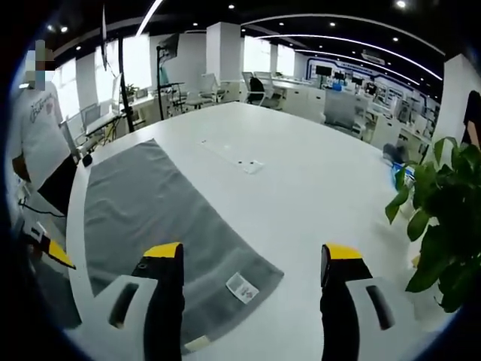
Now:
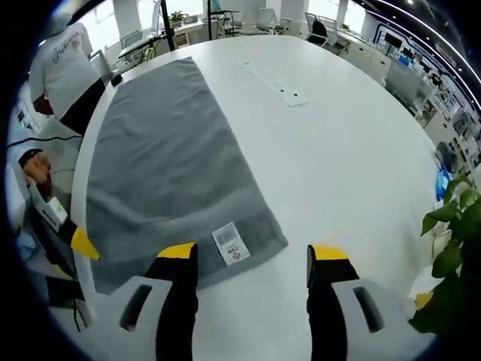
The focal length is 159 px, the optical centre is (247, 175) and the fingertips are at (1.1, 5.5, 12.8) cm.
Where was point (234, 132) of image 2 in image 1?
[213, 207]
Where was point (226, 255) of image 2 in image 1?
[241, 297]
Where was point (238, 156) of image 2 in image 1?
[223, 224]
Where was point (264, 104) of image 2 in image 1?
[230, 178]
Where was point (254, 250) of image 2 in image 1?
[260, 287]
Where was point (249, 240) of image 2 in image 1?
[254, 281]
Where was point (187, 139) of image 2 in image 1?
[177, 218]
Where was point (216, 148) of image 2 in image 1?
[204, 222]
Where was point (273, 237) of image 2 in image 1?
[271, 273]
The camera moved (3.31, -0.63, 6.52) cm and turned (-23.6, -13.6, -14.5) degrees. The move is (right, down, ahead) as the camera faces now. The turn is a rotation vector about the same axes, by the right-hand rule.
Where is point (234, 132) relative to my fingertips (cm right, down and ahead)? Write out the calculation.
Same point in image 1: (213, 207)
Lens distortion: too large to triangulate
Estimated depth ~ 26.3 cm
Right of the camera ~ -2.2 cm
Down from the camera ~ -7.3 cm
Offset = (right, down, depth) - fingertips = (-2.2, -7.3, 26.3) - (1.1, 5.5, 12.8) = (-3.3, -12.8, 13.5) cm
Between the fingers? no
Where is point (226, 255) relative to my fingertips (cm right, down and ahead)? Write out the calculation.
Same point in image 1: (241, 297)
Lens distortion: too large to triangulate
Estimated depth ~ 17.2 cm
Right of the camera ~ -2.5 cm
Down from the camera ~ 9.6 cm
Offset = (right, down, depth) - fingertips = (-2.5, 9.6, 17.2) - (1.1, 5.5, 12.8) = (-3.6, 4.1, 4.4) cm
Between the fingers? no
